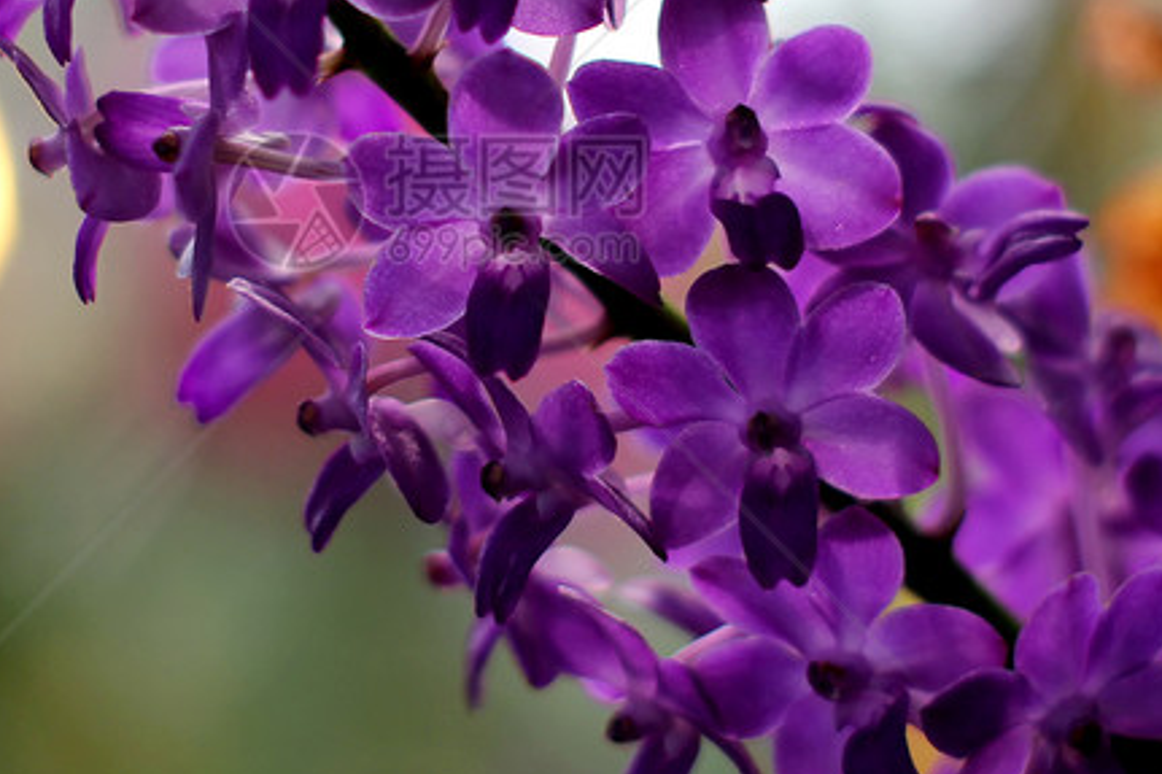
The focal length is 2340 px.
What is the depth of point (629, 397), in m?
0.19
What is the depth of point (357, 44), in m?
0.20
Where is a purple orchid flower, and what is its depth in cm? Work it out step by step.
Pixel: (772, 416)
Edges: (656, 467), (901, 357)
Size in pixels = sqrt((901 - 656)^2 + (467 - 357)^2) = 269 px
Real size: about 2.2 cm
Distance from the camera = focal length * real size / size in pixels = 2340 * 2.2 / 269 = 19.1 cm
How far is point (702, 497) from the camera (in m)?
0.19
